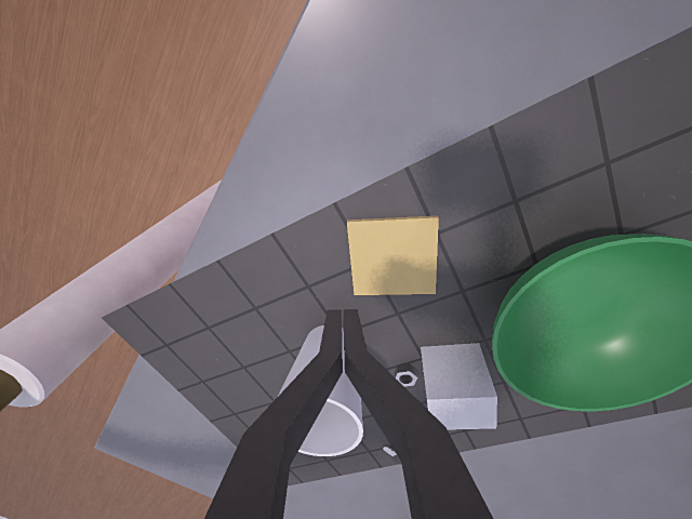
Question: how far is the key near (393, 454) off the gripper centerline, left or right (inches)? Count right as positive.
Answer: 2.3

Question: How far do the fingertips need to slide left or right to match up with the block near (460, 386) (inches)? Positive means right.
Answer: 3.7

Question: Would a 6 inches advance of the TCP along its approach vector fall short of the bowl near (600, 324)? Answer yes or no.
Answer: no

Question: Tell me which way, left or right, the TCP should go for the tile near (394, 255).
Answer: right

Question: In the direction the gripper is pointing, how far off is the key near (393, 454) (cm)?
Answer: 15.0

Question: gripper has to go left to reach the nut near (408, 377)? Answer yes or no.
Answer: no

